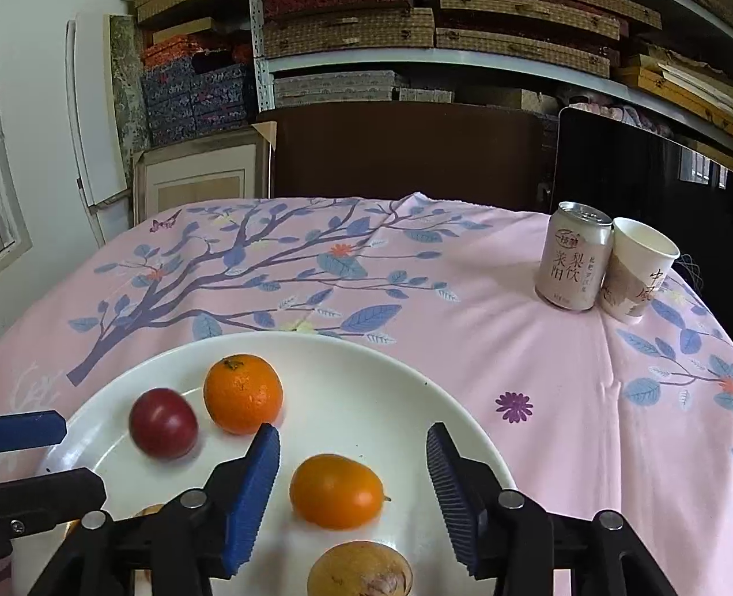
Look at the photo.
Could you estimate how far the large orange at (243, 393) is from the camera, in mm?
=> 170 millimeters.
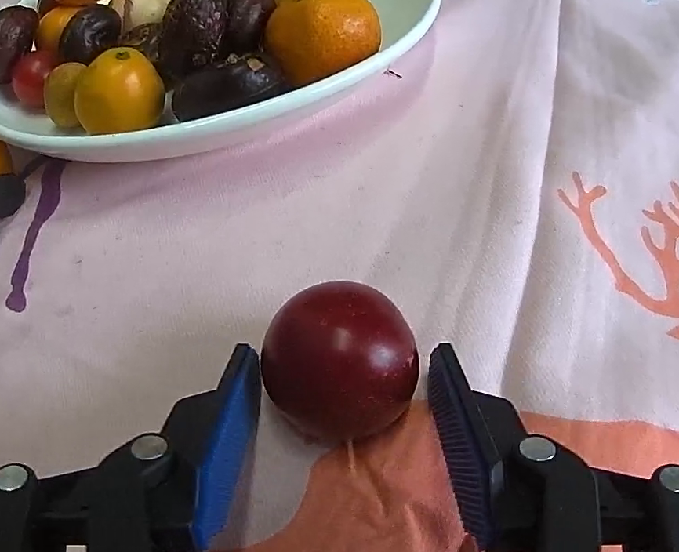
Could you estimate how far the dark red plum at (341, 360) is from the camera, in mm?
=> 104 millimeters.
